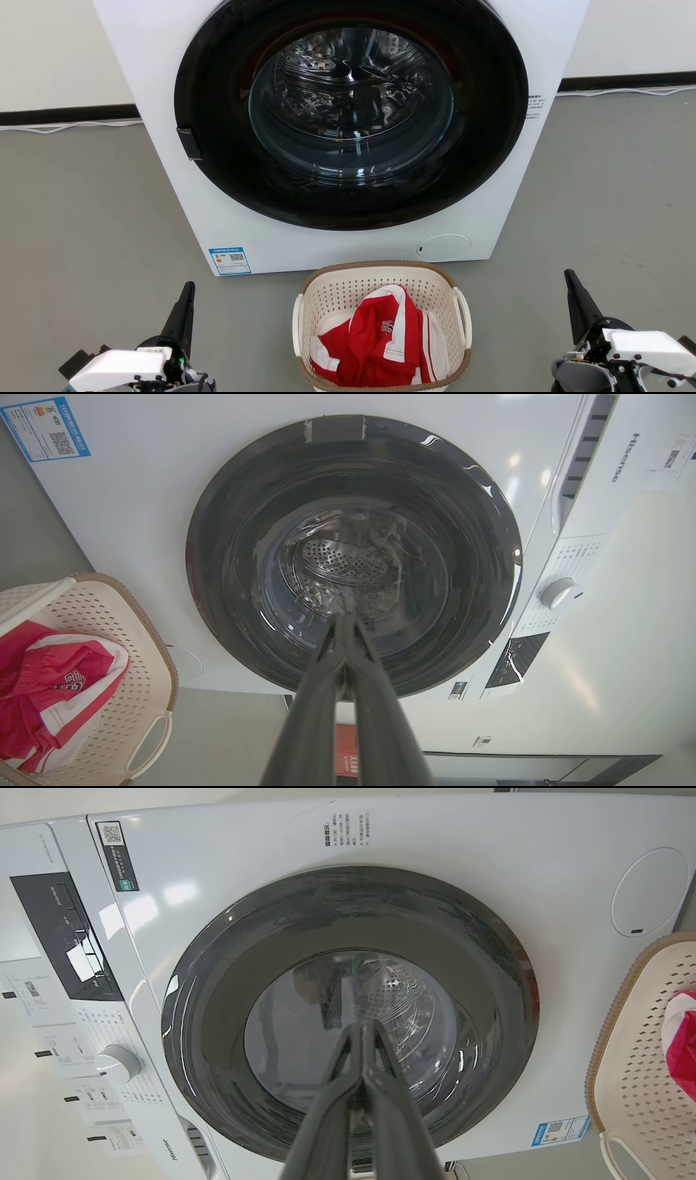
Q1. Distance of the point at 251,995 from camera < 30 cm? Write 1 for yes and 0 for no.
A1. 0

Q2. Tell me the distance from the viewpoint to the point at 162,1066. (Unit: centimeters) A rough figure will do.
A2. 48 cm

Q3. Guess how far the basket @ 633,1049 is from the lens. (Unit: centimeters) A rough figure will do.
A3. 41 cm

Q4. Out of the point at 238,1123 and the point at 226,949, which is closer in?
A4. the point at 226,949

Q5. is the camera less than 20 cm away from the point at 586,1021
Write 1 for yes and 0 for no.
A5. 0

